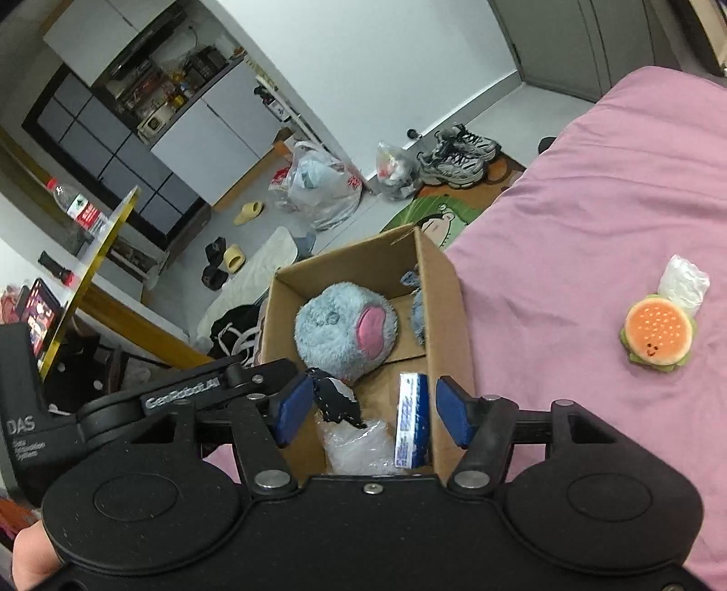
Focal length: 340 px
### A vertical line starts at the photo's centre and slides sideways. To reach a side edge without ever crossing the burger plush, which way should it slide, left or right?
left

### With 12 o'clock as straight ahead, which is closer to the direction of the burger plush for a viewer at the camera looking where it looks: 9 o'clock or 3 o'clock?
3 o'clock

